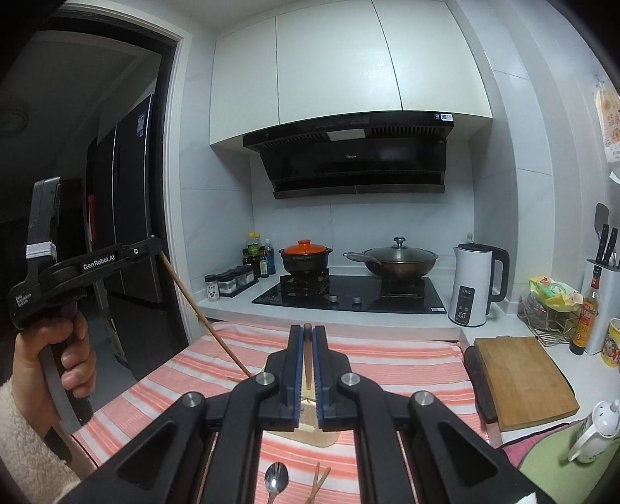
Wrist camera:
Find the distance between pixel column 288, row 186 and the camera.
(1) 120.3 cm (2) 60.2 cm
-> (1)
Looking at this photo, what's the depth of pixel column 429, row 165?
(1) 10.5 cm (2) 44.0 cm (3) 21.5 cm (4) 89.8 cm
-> (4)
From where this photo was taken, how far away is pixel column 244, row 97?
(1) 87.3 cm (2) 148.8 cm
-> (1)
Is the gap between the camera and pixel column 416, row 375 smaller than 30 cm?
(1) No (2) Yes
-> (1)
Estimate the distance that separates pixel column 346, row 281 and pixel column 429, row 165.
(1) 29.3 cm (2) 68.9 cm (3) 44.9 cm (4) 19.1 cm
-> (2)
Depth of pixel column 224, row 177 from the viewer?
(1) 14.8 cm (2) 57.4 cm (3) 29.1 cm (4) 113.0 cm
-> (4)
